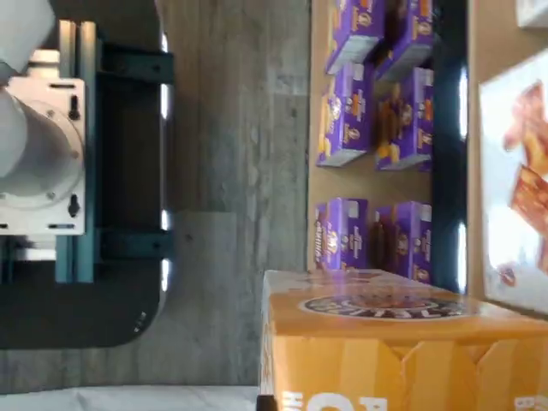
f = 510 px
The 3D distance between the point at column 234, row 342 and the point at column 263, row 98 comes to 19.6 inches.
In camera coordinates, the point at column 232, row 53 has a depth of 41.9 inches.
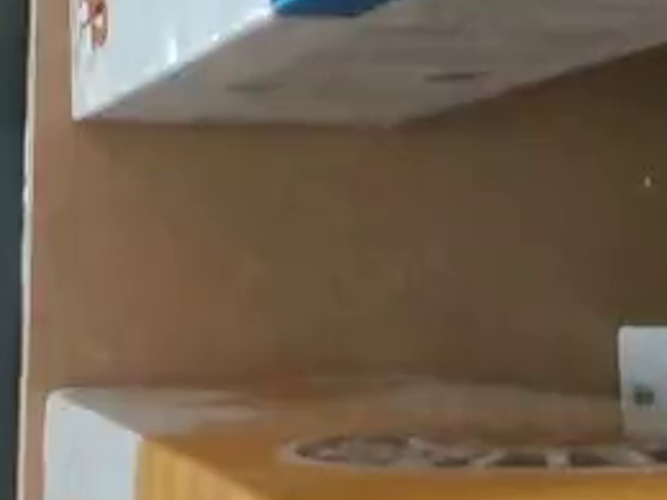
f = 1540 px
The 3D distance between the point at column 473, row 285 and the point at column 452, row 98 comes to 2.6 inches.
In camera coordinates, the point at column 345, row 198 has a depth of 13.5 inches.
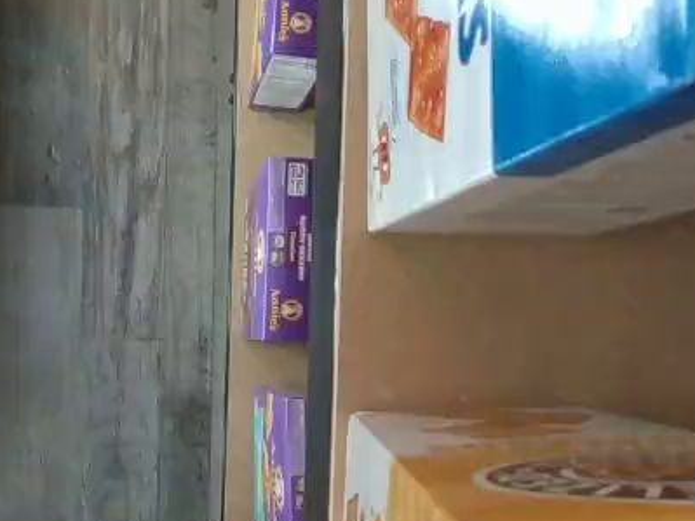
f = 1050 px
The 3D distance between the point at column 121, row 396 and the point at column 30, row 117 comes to 10.9 inches.
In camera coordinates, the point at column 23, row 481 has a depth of 39.1 inches.
